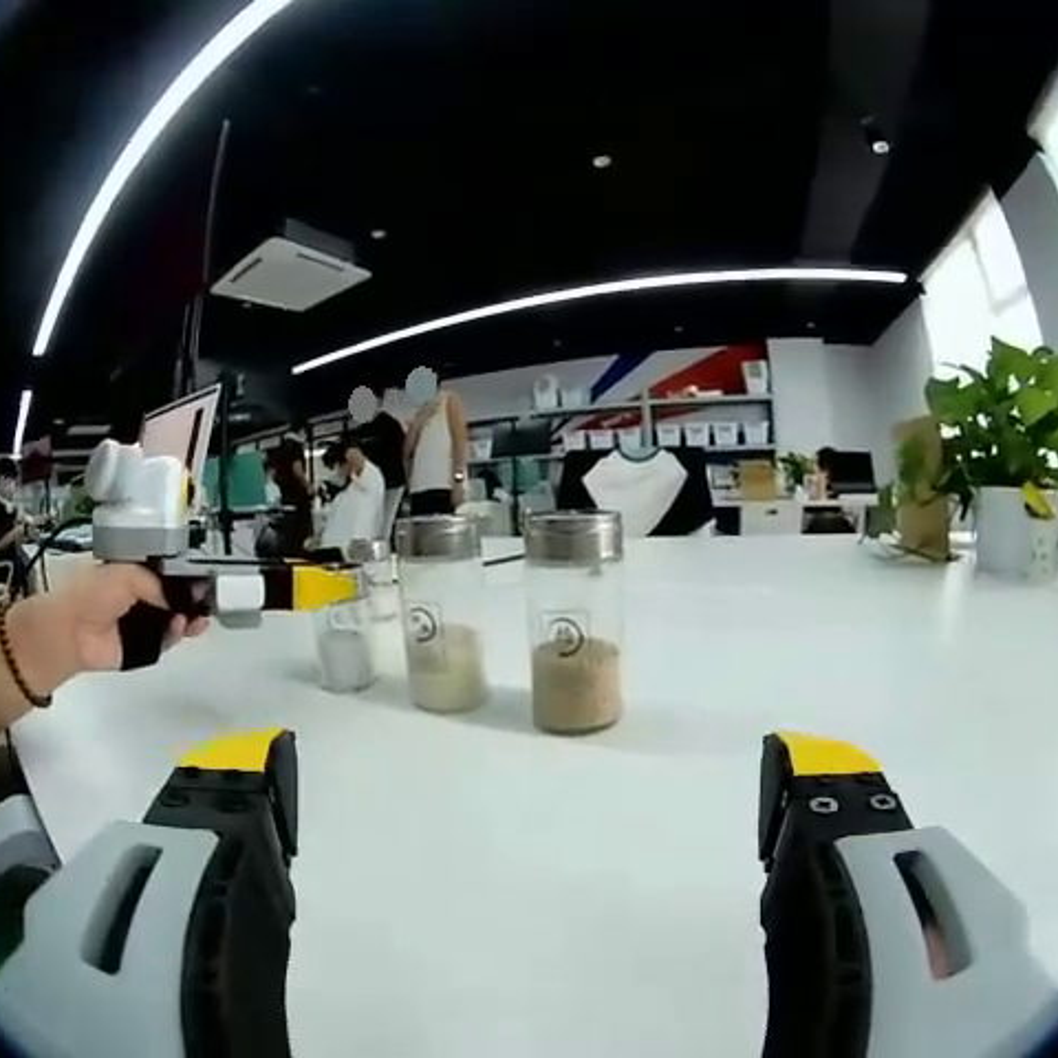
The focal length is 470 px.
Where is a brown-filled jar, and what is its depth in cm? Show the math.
Pixel: (576, 624)
Opposite edges: (527, 622), (622, 622)
Span in pixels = 622 − 527 = 95 px
Physical span ≈ 5.1 cm
Depth = focal length × physical span ÷ span in pixels = 470 × 5.1 ÷ 95 = 25.2 cm
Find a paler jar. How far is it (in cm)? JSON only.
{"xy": [446, 611], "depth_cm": 27.2}
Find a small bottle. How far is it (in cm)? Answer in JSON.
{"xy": [344, 629], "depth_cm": 30.8}
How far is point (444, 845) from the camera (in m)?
0.15
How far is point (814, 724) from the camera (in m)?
0.22
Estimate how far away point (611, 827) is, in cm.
16.2
